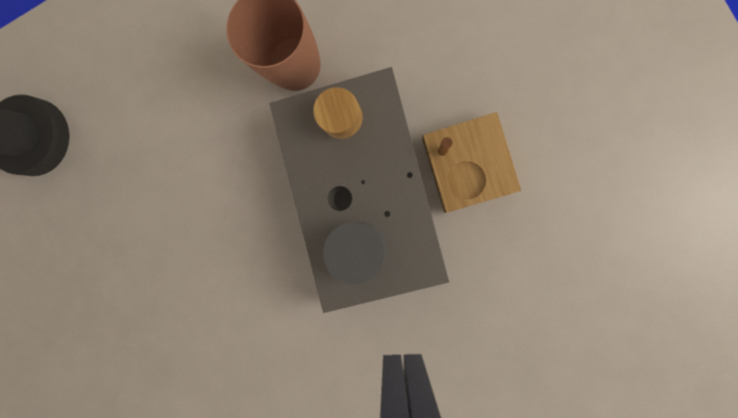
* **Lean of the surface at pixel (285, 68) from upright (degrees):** 1
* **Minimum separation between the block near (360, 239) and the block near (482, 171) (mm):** 13
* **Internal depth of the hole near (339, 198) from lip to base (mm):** 33
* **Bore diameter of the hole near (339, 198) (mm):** 23
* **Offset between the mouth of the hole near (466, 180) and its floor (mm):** 6
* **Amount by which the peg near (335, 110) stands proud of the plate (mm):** 29
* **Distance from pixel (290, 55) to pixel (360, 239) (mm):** 229
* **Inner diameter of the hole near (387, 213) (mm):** 6
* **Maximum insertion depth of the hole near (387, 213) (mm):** 6
